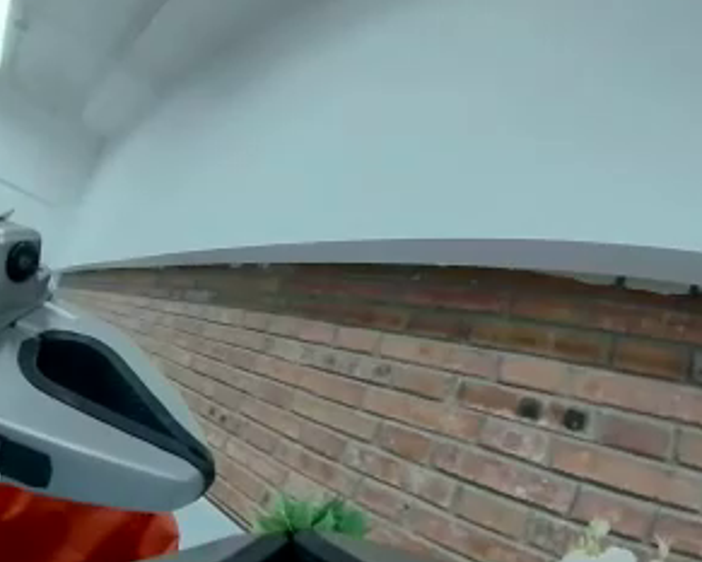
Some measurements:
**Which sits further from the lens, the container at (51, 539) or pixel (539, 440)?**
pixel (539, 440)

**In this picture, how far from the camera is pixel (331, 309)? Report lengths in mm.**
876

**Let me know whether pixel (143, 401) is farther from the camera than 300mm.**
no

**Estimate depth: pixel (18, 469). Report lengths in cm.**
7.6

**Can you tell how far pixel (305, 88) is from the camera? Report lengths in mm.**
1181

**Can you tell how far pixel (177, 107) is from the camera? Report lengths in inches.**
86.4

